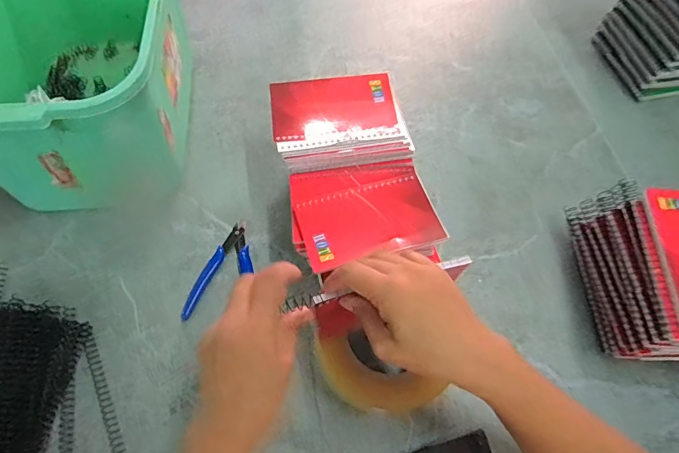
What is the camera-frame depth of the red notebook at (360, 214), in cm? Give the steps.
Edges: (293, 235), (448, 236)
Physical span across the line of sight ≈ 14.9 cm
Apparent span = √((448 - 293)² + (236 - 235)²) = 155 px
Focal length ≈ 440 px
Depth = focal length × physical span / apparent span = 440 × 14.9 / 155 = 42.3 cm
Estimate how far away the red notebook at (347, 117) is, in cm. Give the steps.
Edges: (271, 121), (399, 108)
Physical span across the line of sight ≈ 13.5 cm
Apparent span = √((399 - 271)² + (121 - 108)²) = 129 px
Depth = focal length × physical span / apparent span = 440 × 13.5 / 129 = 46.0 cm
